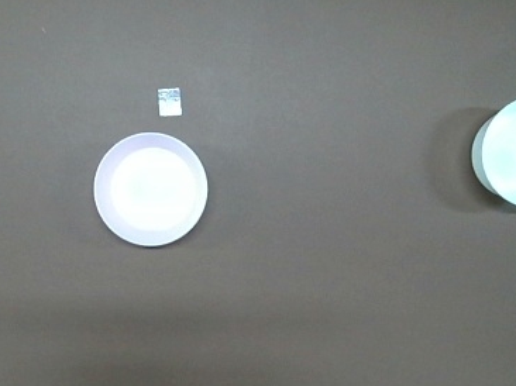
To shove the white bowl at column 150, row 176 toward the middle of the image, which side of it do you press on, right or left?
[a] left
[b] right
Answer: a
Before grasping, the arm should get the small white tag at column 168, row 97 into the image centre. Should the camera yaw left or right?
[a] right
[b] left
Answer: b
